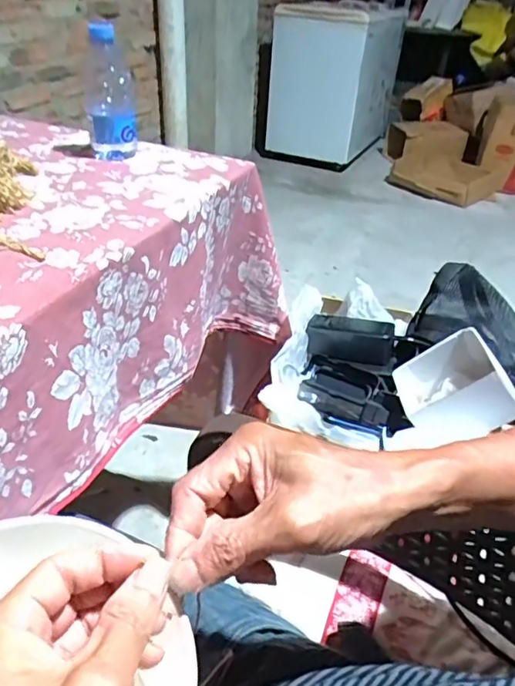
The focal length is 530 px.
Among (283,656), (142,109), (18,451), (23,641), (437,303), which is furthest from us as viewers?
(142,109)

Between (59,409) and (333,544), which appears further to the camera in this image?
(59,409)

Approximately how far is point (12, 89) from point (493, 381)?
5.861 feet

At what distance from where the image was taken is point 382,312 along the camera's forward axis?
0.828 m

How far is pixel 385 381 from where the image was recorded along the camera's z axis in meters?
0.749

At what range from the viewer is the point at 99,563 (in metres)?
0.247

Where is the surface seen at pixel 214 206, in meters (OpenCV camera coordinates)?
(-0.055, -0.174, 0.683)

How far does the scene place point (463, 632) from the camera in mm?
487

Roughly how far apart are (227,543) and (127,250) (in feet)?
1.128

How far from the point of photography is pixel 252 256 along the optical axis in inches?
31.82

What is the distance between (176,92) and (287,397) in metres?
2.286

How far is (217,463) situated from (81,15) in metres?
2.271

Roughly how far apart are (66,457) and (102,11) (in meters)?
2.174

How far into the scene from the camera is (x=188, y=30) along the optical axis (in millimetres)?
2428

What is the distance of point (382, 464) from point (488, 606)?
25.7 centimetres

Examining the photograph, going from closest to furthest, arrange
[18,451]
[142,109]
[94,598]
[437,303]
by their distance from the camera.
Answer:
[94,598], [18,451], [437,303], [142,109]

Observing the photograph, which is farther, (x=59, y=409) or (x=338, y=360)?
(x=338, y=360)

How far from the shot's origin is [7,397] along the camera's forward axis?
0.423m

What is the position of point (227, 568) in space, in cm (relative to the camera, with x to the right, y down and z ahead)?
(-1.4, 11.0, 25.9)

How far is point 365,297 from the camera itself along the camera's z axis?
32.46 inches

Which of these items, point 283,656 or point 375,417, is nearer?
point 283,656

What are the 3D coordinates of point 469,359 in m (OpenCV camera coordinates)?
(0.269, 0.021, 0.676)

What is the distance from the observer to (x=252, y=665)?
37.9 cm
